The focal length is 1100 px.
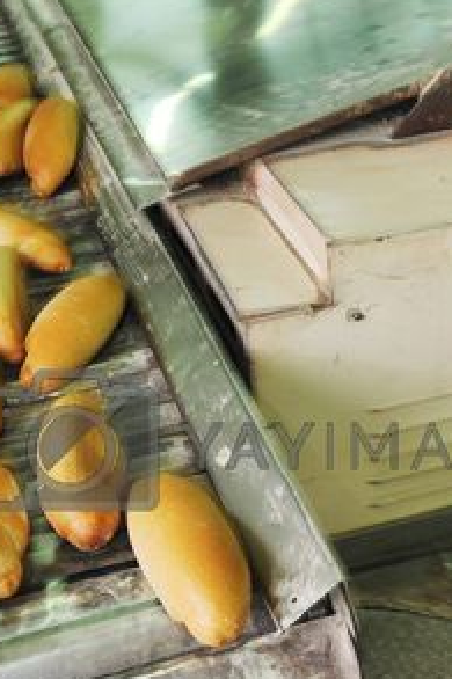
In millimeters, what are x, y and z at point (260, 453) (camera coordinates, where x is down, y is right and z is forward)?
(127, 39, 1211)

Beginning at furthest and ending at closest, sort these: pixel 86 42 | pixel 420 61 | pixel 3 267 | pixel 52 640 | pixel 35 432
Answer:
pixel 86 42 > pixel 420 61 > pixel 3 267 > pixel 35 432 > pixel 52 640

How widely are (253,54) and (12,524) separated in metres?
1.20

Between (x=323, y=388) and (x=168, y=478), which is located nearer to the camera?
(x=168, y=478)

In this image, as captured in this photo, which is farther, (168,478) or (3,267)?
(3,267)

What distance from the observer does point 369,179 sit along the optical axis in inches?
70.9

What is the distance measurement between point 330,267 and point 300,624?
687 mm

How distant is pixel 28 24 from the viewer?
8.69ft

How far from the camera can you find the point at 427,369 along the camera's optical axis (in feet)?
5.81

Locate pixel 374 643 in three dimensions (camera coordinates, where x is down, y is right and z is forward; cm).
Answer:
(50, 24, 175)

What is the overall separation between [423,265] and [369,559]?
59cm

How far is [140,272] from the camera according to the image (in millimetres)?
1653

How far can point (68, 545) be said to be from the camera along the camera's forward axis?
3.93 feet

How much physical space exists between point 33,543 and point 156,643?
212 mm

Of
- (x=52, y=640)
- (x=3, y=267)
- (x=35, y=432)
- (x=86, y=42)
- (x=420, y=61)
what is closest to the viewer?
(x=52, y=640)

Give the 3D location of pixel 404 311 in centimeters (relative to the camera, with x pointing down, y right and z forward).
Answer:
(-4, 28, 170)

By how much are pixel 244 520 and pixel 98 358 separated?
45cm

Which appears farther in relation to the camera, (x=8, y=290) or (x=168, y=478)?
(x=8, y=290)

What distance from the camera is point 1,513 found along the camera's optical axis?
3.90 ft

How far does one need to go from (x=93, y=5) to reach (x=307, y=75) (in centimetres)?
83

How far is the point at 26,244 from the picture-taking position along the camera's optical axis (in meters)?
1.73

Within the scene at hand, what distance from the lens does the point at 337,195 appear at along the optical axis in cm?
175

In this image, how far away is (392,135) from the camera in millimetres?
1921
